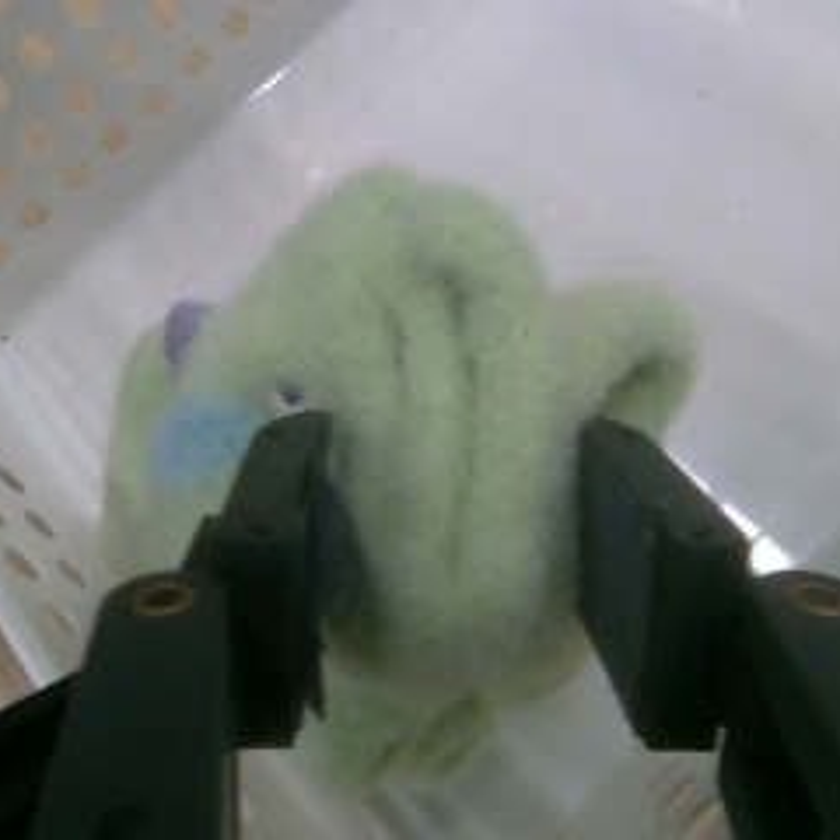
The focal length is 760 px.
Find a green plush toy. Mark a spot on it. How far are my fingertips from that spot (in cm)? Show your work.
Where the fingertips would meet: pixel (433, 464), depth ≈ 11.2 cm
Green plush toy: pixel (421, 474), depth ≈ 8.1 cm
Ahead = object depth - fingertip depth = 8.1 - 11.2 = -3.1 cm
Right of the fingertips ≈ -0.4 cm
Down from the fingertips ≈ -0.1 cm
Distance = √(ahead² + right² + down²) = √((-3.1)² + (-0.4)² + (-0.1)²) = 3.1 cm
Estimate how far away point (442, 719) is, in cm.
9.8
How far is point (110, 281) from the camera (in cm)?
21.7
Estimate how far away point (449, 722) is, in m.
0.10
